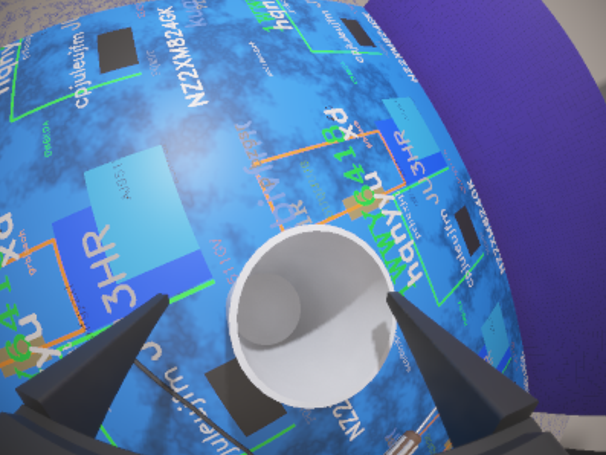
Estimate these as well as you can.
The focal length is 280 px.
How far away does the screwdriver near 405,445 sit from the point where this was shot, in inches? Approx. 7.8 inches.
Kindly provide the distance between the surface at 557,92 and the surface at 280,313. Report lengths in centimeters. Approx. 40.1 centimeters.
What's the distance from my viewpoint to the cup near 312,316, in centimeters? Approx. 19.0 centimeters.
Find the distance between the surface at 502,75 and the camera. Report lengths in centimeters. Approx. 26.6 centimeters.
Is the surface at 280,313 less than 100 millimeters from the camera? No.
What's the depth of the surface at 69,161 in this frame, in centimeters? Approx. 15.5 centimeters.
